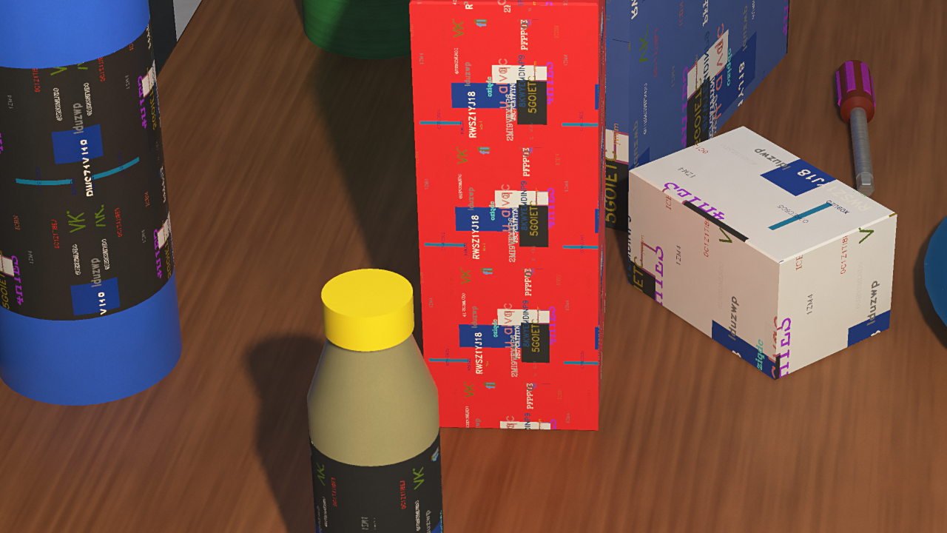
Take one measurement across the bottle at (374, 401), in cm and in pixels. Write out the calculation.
Real size ≈ 4.3 cm
Edge pixels: (307, 404), (437, 399)
Size in pixels = √((437 − 307)² + (404 − 399)²) = 130 px
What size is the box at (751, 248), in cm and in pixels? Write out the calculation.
Real size ≈ 12.2 cm
Edge pixels: (629, 178), (888, 327)
Size in pixels = √((888 − 629)² + (327 − 178)²) = 299 px
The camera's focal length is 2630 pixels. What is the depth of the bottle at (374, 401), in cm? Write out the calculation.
Depth = focal length × real size / size in pixels = 2630 × 4.3 / 130 = 87.0 cm
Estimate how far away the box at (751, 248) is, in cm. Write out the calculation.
Depth = focal length × real size / size in pixels = 2630 × 12.2 / 299 = 107.3 cm
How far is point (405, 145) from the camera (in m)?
1.221
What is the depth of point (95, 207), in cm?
100.1
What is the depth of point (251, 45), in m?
1.313
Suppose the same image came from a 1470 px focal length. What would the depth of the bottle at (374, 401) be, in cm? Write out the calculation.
Depth = focal length × real size / size in pixels = 1470 × 4.3 / 130 = 48.6 cm
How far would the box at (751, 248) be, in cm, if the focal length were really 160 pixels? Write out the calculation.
Depth = focal length × real size / size in pixels = 160 × 12.2 / 299 = 6.5 cm
